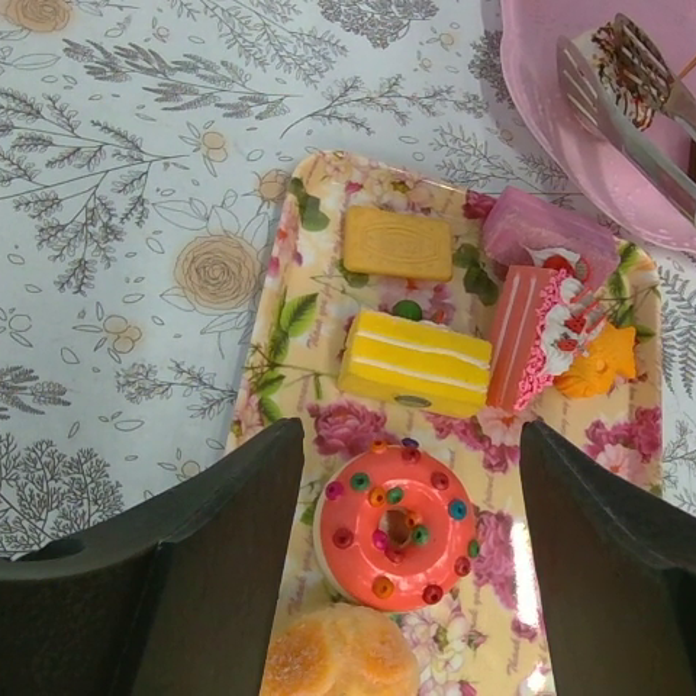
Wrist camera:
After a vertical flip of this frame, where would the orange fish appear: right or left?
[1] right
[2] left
1
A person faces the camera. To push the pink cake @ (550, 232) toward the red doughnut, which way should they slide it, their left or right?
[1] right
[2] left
1
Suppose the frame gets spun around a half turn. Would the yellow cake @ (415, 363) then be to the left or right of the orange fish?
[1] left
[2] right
2
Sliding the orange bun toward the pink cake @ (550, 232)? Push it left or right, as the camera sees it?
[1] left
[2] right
2
